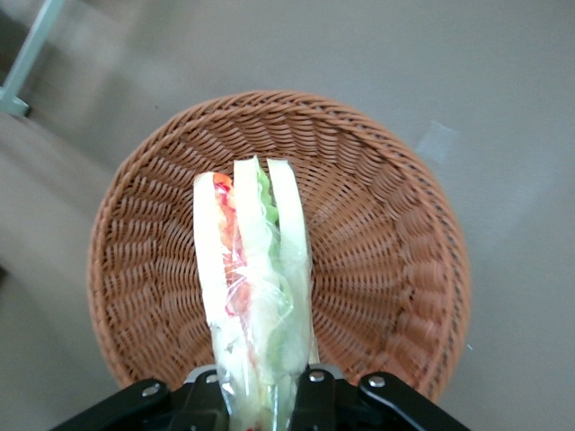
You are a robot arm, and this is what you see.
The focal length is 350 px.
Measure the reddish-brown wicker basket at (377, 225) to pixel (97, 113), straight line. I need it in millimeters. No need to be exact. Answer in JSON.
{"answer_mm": 285}

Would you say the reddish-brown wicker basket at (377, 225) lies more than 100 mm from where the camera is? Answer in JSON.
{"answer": true}

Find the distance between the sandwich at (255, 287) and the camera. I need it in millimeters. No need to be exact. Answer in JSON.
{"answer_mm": 135}

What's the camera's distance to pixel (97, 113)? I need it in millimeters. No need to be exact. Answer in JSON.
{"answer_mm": 336}

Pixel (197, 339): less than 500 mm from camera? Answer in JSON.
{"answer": true}

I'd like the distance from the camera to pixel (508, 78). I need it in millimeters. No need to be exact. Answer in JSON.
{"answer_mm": 283}

